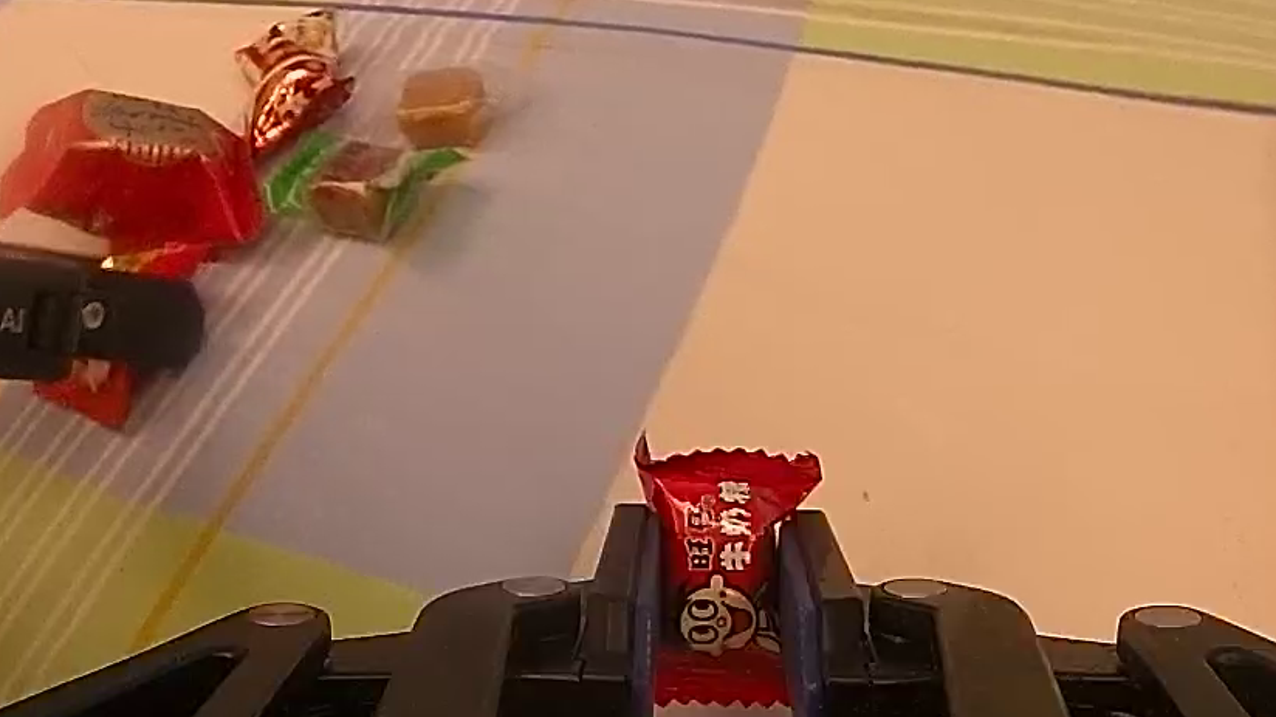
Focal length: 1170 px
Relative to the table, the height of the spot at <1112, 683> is 9.4 cm.
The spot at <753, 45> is 0.0 cm above the table.
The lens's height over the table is 17.9 cm.
